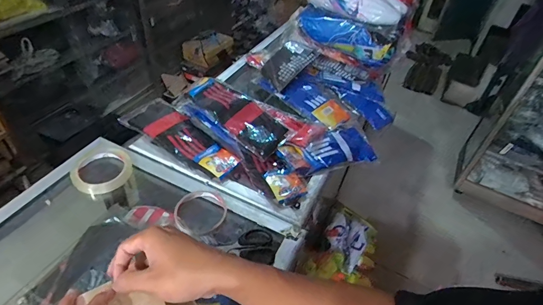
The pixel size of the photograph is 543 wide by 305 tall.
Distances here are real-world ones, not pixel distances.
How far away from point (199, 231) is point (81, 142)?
4.893ft

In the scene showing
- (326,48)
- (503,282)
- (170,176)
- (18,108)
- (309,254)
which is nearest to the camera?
(170,176)

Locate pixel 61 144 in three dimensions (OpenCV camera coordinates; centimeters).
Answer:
(-104.3, -4.1, 173.3)

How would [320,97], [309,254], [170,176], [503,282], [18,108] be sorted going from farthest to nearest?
[503,282] → [18,108] → [309,254] → [320,97] → [170,176]

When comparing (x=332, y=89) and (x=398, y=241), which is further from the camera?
(x=398, y=241)

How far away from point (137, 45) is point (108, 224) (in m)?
1.866

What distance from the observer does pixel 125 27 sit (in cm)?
208.4

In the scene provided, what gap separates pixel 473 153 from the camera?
1922mm

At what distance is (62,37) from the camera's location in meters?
1.752

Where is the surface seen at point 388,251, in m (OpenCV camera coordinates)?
(0.712, 0.603, 2.129)

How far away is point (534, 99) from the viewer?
5.558 feet

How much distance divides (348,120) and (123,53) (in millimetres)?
1801

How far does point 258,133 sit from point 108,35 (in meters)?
1.700

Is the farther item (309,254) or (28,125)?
(28,125)

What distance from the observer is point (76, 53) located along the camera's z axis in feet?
6.093

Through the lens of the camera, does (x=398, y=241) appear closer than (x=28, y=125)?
No

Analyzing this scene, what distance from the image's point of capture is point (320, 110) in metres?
0.813

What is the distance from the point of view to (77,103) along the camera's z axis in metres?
1.715

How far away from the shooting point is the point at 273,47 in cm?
97.9

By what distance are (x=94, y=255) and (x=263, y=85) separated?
0.521 metres

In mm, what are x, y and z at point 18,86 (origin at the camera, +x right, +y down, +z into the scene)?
(-1156, -300, 1596)

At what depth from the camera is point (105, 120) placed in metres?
1.816

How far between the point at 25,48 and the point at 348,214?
1668 mm
